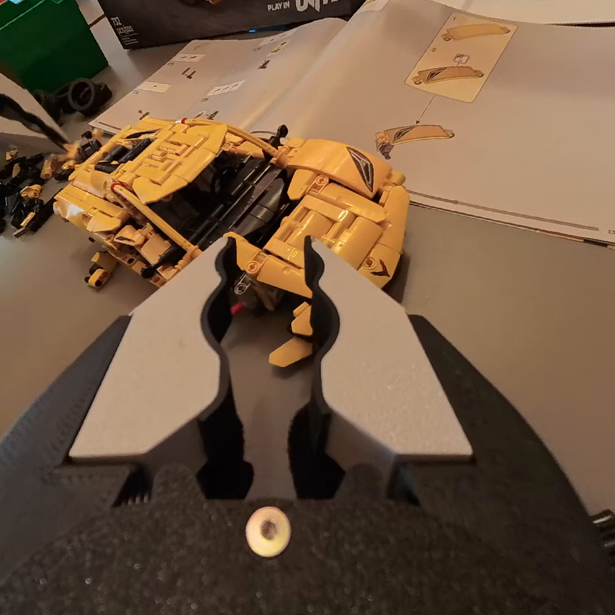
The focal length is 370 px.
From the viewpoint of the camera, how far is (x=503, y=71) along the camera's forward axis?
26.6 cm

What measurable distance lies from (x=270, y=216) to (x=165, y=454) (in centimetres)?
15.5

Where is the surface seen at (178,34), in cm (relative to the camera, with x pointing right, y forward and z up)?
(-18.3, 47.0, 38.4)

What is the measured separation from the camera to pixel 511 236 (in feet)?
0.665

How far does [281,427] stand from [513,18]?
36.4 cm

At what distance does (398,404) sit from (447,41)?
320 mm

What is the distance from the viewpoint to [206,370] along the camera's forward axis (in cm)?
7.8

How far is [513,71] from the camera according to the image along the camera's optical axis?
0.867 ft

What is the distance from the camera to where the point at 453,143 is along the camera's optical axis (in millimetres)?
244

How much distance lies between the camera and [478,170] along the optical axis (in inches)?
9.00

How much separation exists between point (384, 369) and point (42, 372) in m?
0.251

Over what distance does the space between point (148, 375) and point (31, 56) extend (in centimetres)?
61.4

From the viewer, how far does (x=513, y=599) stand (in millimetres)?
49

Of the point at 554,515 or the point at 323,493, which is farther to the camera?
the point at 323,493

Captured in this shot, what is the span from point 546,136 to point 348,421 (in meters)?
0.245

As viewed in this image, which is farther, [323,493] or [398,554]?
[323,493]

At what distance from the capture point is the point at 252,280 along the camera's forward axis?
0.186 metres

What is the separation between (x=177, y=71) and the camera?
1.391 ft

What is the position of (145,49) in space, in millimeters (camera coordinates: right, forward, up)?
(-250, 511, 396)

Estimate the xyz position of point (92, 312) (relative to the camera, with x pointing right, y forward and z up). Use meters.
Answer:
(-0.157, 0.253, -0.003)
